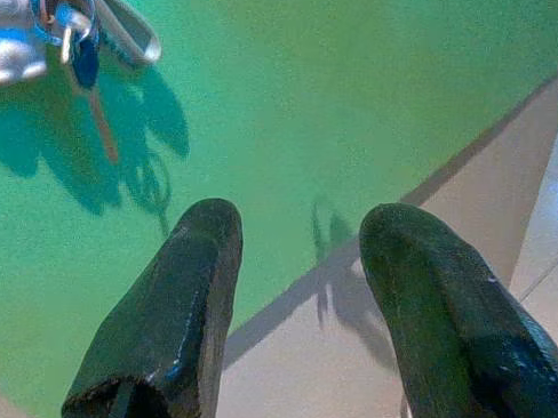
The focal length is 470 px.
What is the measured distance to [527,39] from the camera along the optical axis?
41.8 cm

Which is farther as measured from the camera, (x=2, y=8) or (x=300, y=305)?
(x=300, y=305)

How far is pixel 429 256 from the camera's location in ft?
0.254

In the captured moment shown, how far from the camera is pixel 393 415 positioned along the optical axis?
78.8 centimetres

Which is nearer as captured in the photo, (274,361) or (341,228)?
(341,228)

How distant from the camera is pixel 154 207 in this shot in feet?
0.755

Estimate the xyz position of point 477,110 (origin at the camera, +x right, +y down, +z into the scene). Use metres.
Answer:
(0.177, -0.088, 0.415)

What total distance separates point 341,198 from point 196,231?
0.850 feet

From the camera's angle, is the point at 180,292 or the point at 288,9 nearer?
the point at 180,292

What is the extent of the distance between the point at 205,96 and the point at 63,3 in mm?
89

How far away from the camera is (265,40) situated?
229 millimetres

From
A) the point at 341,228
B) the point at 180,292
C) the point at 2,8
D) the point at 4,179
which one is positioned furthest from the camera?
the point at 341,228

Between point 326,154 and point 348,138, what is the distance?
0.020 meters

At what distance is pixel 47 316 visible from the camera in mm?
217

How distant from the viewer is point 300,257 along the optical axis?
0.336 m

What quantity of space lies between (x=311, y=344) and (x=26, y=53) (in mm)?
373

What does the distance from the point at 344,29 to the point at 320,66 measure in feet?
0.084

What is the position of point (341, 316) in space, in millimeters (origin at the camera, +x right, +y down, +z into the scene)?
(60, 107, 463)

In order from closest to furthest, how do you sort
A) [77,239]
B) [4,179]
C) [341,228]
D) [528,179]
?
[4,179], [77,239], [341,228], [528,179]

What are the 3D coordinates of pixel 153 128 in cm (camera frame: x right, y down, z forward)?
(-5.7, -3.6, 20.9)

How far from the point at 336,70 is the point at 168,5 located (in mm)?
116

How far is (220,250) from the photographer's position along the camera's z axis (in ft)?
0.258

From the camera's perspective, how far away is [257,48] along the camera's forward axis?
0.750ft
